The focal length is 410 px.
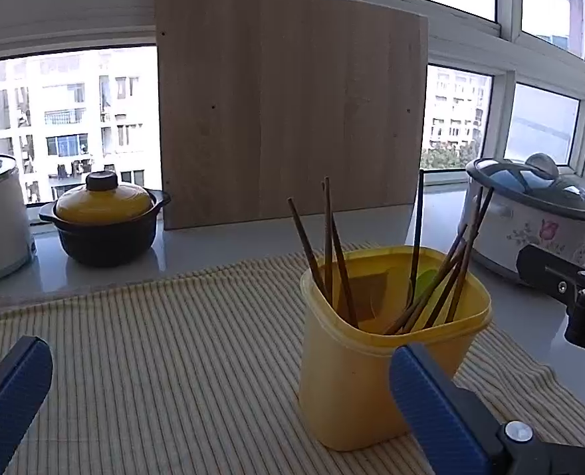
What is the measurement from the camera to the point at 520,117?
122.9 cm

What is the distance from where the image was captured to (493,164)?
2.262ft

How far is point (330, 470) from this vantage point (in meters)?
0.302

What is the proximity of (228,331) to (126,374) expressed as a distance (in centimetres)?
12.8

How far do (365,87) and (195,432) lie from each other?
0.669 meters

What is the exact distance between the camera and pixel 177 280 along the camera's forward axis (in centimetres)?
52.4

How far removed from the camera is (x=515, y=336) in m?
0.489

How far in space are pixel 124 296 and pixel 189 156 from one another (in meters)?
0.272

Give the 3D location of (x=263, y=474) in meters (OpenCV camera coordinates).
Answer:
(-0.016, 0.191, 0.292)

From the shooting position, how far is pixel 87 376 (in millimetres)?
355

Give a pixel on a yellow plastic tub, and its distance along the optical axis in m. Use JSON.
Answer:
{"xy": [355, 392], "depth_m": 0.278}

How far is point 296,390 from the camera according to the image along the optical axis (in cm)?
38.3

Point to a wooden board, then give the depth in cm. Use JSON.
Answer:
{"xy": [292, 106], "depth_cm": 70.1}

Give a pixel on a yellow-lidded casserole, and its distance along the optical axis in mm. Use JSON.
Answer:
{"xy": [104, 215], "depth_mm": 517}

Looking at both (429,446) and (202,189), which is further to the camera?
(202,189)

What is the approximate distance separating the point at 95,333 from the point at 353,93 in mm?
611

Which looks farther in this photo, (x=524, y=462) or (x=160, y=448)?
(x=160, y=448)

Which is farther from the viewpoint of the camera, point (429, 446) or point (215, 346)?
point (215, 346)

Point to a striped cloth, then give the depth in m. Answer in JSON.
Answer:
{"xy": [163, 405], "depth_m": 0.341}

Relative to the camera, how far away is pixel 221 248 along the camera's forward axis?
0.641 meters

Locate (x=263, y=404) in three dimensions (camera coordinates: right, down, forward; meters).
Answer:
(-0.023, 0.156, 0.361)
